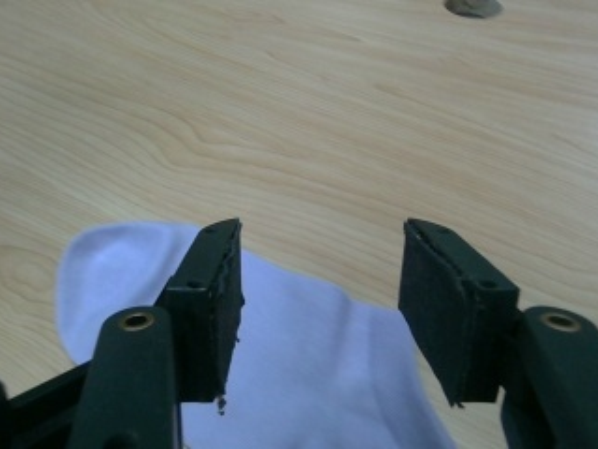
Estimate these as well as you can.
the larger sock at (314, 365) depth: 16.4 centimeters
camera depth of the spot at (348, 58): 30.9 centimeters
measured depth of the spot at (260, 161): 23.9 centimeters
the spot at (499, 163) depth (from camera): 23.5 centimeters
